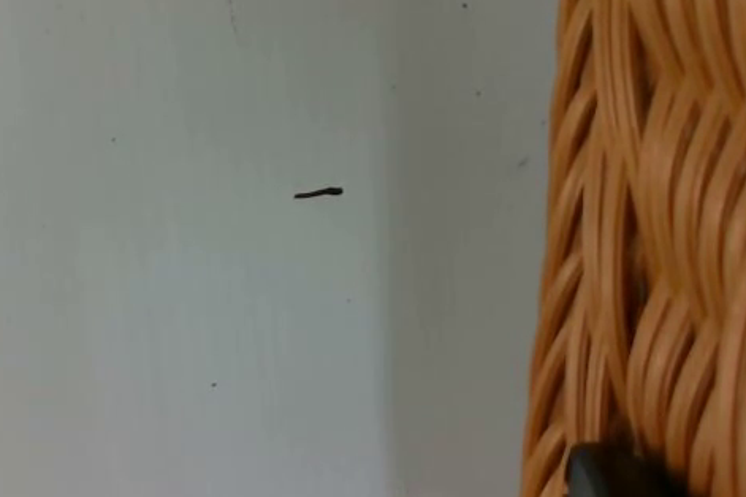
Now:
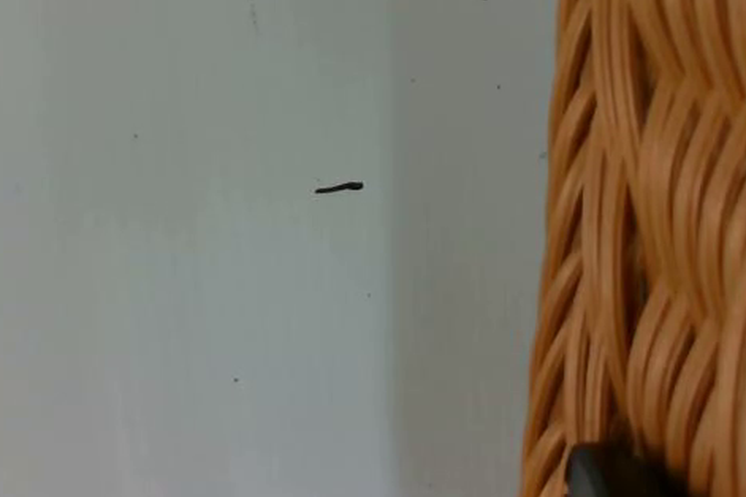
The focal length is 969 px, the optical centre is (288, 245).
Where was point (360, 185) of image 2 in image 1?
[339, 191]
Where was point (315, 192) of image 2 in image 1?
[295, 197]
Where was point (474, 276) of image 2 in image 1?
[459, 286]
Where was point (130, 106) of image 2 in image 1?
[110, 111]
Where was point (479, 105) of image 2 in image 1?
[465, 113]
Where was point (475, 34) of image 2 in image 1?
[462, 40]
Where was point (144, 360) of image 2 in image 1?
[123, 370]
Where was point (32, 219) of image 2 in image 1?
[8, 225]
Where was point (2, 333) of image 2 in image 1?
out of view
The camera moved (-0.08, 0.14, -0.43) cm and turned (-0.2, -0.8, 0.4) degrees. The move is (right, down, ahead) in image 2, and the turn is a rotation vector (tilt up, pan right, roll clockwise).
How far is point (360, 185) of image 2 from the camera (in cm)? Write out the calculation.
Same point in image 1: (339, 191)
Lens distortion: small
Corrected for the turn = (339, 191) rotated by (0.2, 0.8, -0.4) degrees = (352, 187)
Shift in x = 352 - 360 = -8 px, too small to triangulate
Depth by eye: about 24.7 cm
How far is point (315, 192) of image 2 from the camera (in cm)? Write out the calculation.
Same point in image 1: (295, 197)
Lens distortion: small
Corrected for the turn = (295, 197) rotated by (0.2, 0.8, -0.4) degrees = (308, 194)
Shift in x = 308 - 315 = -7 px, too small to triangulate
Depth by eye: about 24.1 cm
